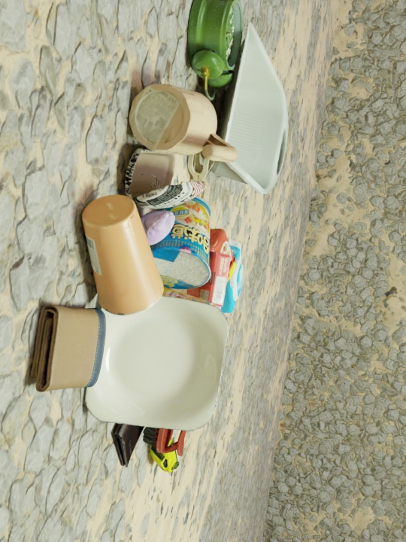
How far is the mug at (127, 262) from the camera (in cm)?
77.1
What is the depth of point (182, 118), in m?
0.811
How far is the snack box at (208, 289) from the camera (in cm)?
103.1
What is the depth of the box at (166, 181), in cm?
88.3
